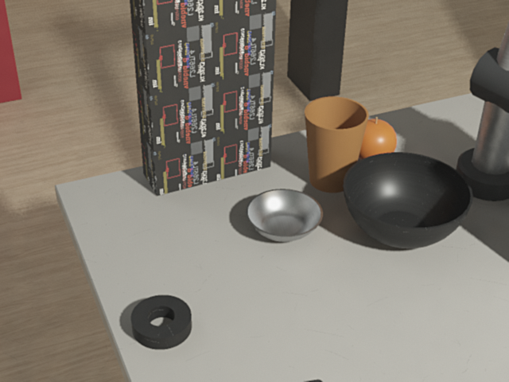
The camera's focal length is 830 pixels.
nearer item, the bowl located at (284, 214) vs the roll of tape: roll of tape
the roll of tape measured width (cm): 6.8
physical length of the cup (cm): 13.6
